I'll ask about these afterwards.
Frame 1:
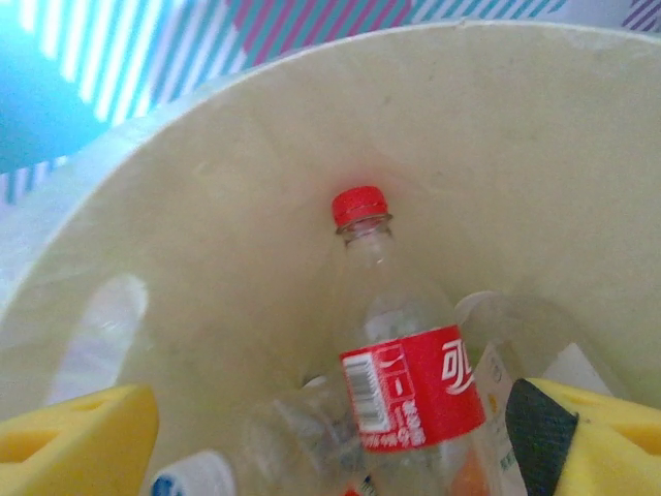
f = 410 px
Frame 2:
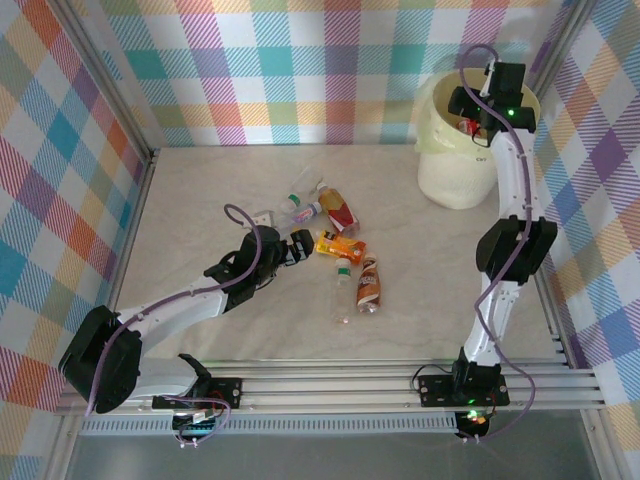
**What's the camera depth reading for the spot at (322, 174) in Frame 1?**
19.7 cm

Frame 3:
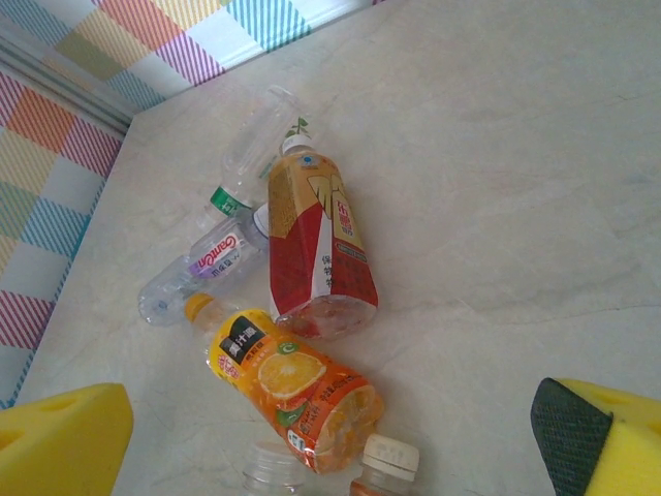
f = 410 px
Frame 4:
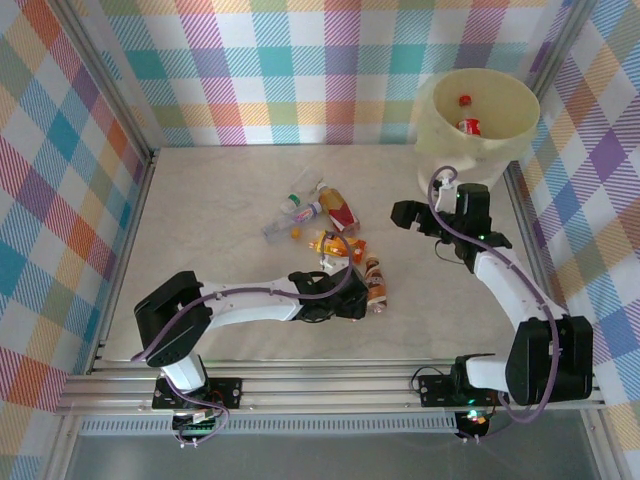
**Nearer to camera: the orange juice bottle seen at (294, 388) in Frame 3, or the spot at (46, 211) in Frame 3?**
the orange juice bottle seen at (294, 388) in Frame 3

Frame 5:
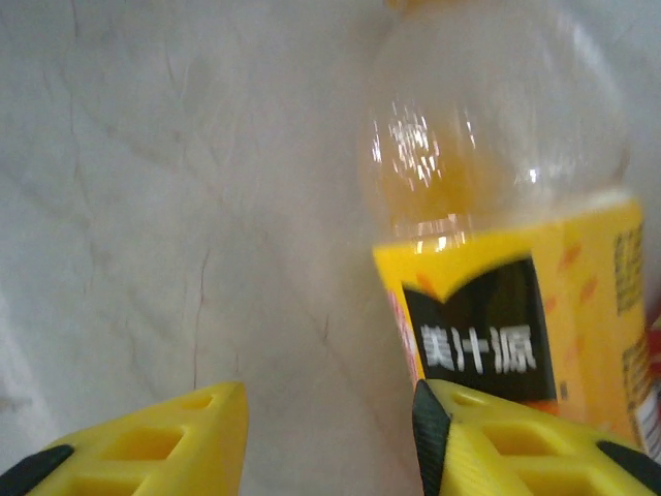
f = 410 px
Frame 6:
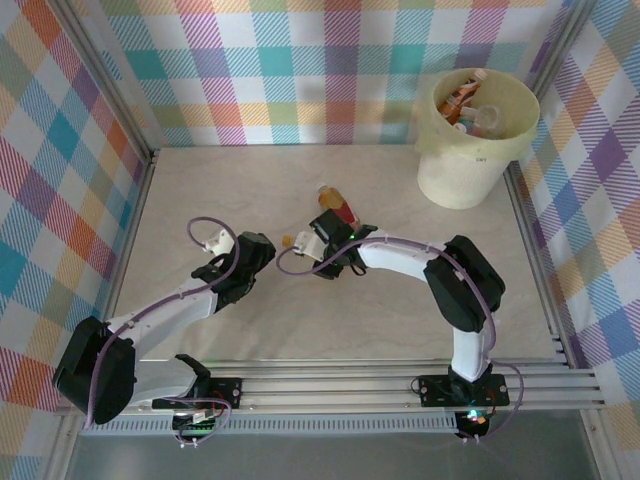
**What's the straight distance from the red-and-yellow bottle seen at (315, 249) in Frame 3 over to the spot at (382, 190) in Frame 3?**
10.0 cm

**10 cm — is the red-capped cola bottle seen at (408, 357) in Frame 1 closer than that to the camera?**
nope

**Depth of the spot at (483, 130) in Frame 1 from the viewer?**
18.6 cm

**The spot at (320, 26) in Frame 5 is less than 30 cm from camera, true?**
yep

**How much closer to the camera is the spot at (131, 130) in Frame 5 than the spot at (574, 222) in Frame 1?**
8.4 cm

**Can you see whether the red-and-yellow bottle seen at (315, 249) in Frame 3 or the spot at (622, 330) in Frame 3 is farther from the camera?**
the red-and-yellow bottle seen at (315, 249) in Frame 3

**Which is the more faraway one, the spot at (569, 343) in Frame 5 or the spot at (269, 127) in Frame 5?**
the spot at (269, 127) in Frame 5

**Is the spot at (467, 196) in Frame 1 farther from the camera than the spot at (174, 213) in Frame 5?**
yep

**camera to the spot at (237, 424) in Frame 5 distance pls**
8.2 cm

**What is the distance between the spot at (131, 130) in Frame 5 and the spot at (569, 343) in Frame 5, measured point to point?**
12.3 cm

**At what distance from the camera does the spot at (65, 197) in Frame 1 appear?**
14.0 cm

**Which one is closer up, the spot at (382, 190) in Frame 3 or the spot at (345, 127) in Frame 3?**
the spot at (382, 190) in Frame 3

